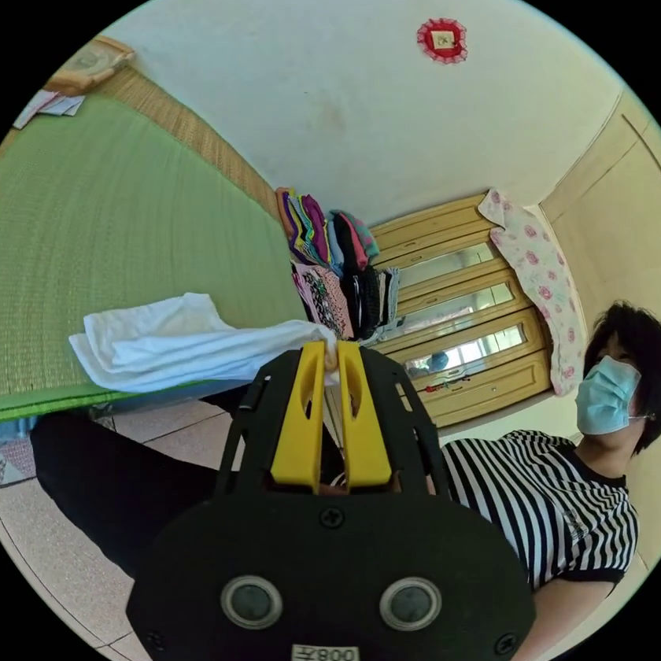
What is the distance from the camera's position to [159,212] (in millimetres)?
421

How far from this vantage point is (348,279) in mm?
1801

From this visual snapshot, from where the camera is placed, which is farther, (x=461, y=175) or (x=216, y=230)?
(x=461, y=175)

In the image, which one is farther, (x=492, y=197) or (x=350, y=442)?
(x=492, y=197)

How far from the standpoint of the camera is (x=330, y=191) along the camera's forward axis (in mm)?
1644

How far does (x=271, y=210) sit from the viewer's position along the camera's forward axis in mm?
1236

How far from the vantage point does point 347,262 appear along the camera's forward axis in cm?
182.8

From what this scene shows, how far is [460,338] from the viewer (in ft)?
6.627

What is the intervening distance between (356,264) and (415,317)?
0.860 m

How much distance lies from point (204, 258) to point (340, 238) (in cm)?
148.1

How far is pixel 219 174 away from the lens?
2.453 feet

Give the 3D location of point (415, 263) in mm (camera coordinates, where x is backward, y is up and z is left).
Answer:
(-2124, 703, -863)

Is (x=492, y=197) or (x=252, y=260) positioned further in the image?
(x=492, y=197)

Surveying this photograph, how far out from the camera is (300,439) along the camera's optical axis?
0.069 metres

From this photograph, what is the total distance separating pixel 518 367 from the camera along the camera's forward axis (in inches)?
69.44

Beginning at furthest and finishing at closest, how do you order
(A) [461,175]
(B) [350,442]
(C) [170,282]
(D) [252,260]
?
(A) [461,175] → (D) [252,260] → (C) [170,282] → (B) [350,442]

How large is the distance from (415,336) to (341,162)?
170.4 cm

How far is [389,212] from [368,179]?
0.634 meters

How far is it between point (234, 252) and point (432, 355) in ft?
6.664

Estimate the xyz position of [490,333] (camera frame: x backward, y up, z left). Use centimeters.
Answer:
(-191.7, 0.6, -164.5)

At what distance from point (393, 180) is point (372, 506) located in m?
2.176

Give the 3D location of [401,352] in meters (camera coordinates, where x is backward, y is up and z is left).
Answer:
(-2.199, -0.213, -0.737)

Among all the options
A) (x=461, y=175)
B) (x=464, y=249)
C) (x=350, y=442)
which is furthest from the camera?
(x=464, y=249)
